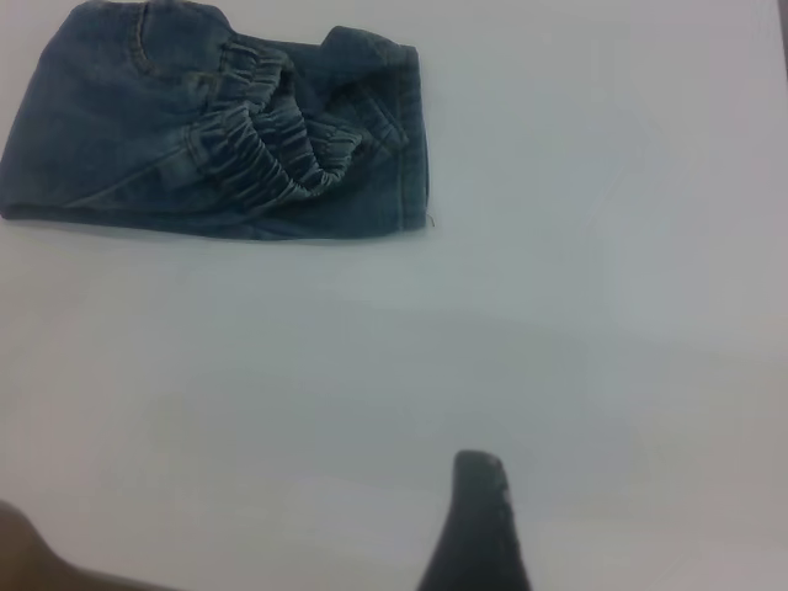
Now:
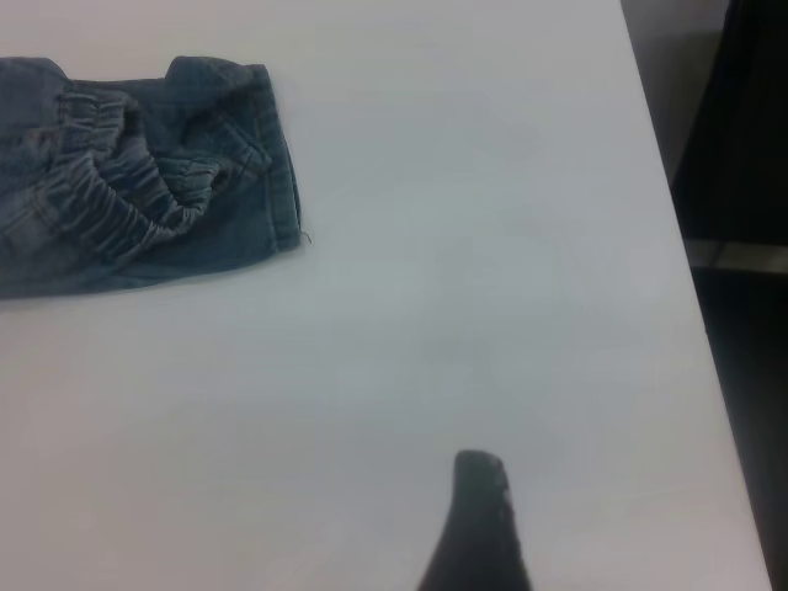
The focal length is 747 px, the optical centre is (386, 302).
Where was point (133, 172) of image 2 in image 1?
[283, 129]
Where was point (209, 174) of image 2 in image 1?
[352, 143]
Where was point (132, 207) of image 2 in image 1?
[277, 162]
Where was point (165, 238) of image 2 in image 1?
[300, 197]
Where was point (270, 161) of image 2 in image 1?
[406, 141]
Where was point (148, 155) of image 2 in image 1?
[299, 115]
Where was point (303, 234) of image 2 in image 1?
[428, 216]
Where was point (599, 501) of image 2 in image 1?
[685, 535]
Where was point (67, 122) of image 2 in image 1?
[226, 71]
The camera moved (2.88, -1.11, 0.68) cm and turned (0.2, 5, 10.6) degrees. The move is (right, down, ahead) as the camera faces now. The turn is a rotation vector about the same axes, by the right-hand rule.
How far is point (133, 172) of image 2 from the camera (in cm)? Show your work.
Same point in image 1: (283, 129)
Lens distortion: small
Without the rotation = (283, 129) rotated by (-0.2, -5, -10.6) degrees = (185, 157)
Shift in x = 185 - 133 = 52 px
Pixels from centre = 185 - 386 = -201 px
Depth = (focal length * move right - pixels from centre * move ahead) / shift = (747 * 2.88 - (-201) * 0.68) / 52 = (2151.36 - (-136.68)) / 52 = 2288.04 / 52 = 44.0 cm
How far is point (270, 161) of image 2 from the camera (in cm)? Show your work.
Same point in image 1: (406, 141)
Lens distortion: small
Without the rotation = (406, 141) rotated by (-0.2, -5, -10.6) degrees = (311, 148)
Shift in x = 311 - 270 = 41 px
Pixels from centre = 311 - 386 = -75 px
Depth = (focal length * move right - pixels from centre * move ahead) / shift = (747 * 2.88 - (-75) * 0.68) / 41 = (2151.36 - (-51)) / 41 = 2202.36 / 41 = 53.7 cm
